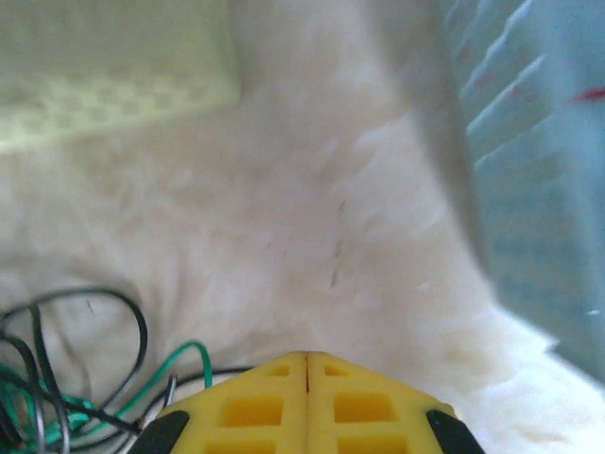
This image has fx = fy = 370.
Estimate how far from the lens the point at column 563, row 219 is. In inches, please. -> 3.9 inches.
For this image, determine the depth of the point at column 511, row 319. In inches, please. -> 6.3 inches.
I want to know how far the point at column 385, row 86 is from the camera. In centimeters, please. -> 16.7 centimeters.
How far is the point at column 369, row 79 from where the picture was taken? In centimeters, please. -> 16.8 centimeters.
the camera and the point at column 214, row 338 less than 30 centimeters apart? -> Yes.
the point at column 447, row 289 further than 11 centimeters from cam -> Yes.
